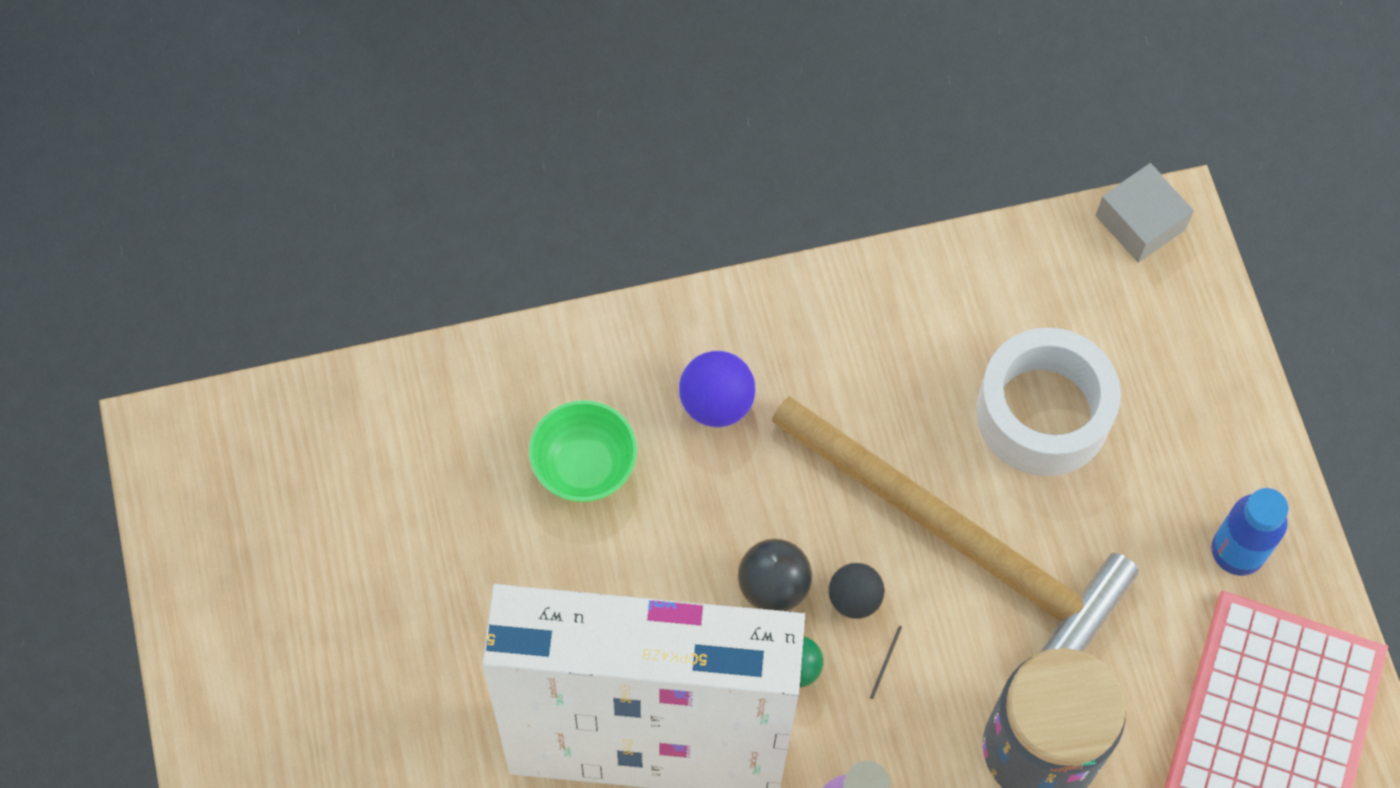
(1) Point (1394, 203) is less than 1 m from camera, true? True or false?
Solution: False.
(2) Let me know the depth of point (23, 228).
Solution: 2.87 m.
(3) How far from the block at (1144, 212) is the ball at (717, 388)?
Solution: 0.38 m.
